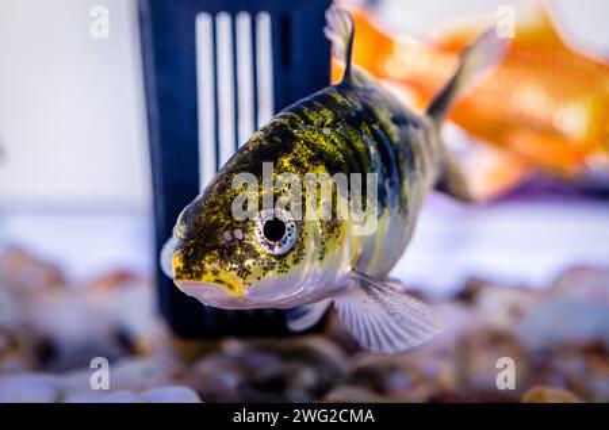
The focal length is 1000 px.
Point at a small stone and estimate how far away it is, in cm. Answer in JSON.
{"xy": [550, 395], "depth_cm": 26.5}
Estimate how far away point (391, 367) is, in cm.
28.1
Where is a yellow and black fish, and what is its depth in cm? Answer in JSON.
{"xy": [313, 219], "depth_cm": 19.9}
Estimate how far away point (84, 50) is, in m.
0.35
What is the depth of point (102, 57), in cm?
35.2
